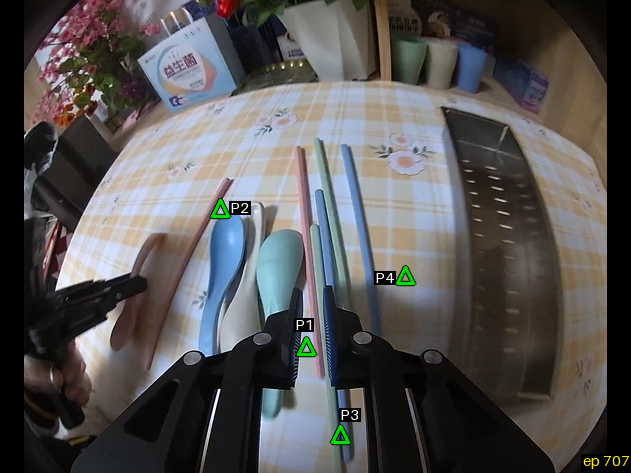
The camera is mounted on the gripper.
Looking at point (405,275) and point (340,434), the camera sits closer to point (340,434).
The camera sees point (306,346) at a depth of 5.8 inches.
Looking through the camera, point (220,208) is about 8.8 inches away.
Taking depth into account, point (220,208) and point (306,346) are 6.3 inches apart.
